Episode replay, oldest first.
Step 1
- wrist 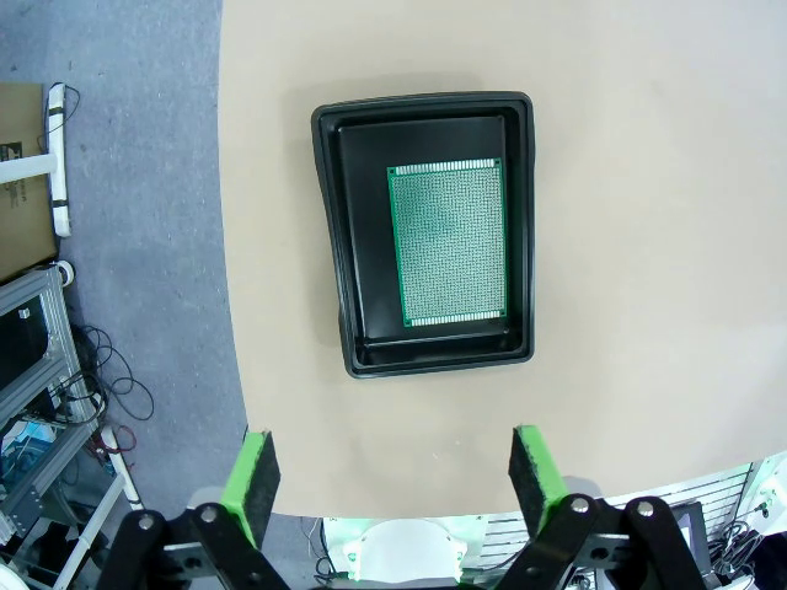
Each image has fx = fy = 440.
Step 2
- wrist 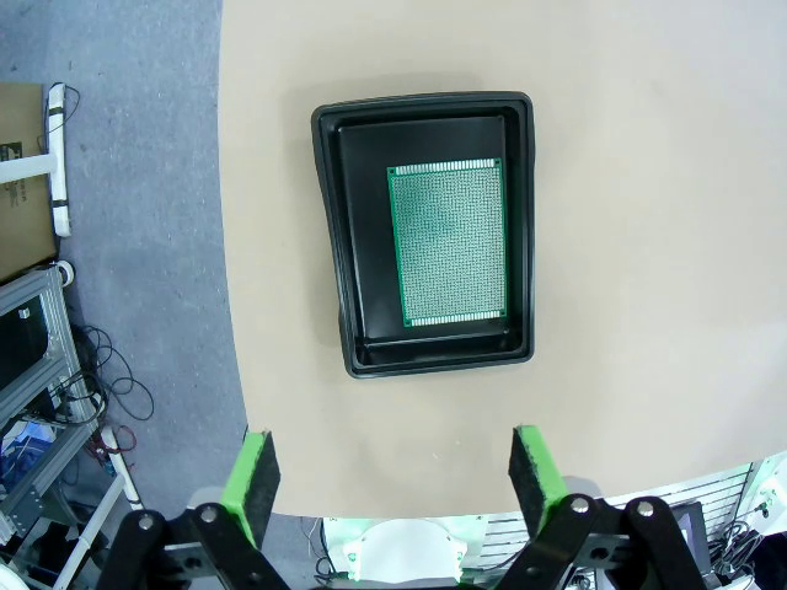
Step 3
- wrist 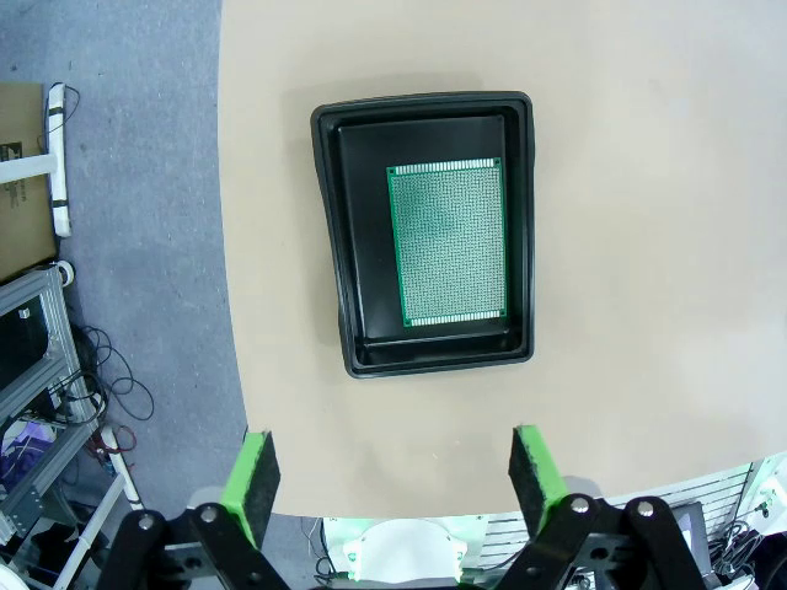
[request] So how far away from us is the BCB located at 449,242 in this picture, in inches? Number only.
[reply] 12.3
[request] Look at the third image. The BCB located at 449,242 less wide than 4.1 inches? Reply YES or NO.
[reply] YES
